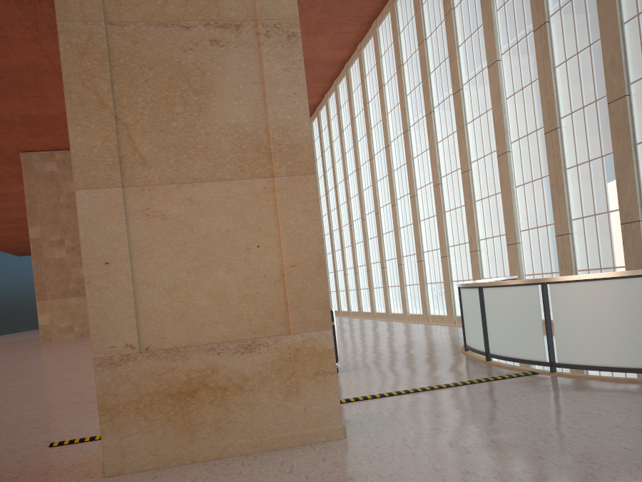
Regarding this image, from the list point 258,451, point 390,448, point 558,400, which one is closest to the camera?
point 390,448

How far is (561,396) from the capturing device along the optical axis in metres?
9.31

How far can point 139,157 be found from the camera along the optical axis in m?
8.05

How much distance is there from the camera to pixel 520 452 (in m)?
6.68

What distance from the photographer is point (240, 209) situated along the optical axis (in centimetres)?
825

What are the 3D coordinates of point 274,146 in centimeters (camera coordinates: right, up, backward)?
(-61, 123, -840)

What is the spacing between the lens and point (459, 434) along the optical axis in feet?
25.4

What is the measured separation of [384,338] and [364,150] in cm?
2233

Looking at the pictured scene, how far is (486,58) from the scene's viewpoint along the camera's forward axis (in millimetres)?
25268

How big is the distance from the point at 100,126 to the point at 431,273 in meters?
26.4

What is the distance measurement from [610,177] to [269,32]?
545 inches

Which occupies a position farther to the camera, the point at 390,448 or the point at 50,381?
the point at 50,381

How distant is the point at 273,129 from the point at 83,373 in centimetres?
1644

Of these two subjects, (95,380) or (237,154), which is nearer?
(95,380)

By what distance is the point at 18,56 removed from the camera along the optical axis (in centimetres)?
3791

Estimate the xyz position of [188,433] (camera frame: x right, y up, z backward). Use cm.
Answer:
(-166, -241, -780)

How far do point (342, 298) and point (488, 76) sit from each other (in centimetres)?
2910

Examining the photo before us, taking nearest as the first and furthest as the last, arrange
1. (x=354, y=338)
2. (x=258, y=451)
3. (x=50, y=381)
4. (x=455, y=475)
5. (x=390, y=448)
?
1. (x=455, y=475)
2. (x=390, y=448)
3. (x=258, y=451)
4. (x=50, y=381)
5. (x=354, y=338)

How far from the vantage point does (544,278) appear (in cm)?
1138

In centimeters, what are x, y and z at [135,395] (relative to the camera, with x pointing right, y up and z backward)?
(-229, -191, -772)

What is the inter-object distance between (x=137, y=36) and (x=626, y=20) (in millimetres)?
14803

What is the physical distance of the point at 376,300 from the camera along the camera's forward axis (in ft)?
140
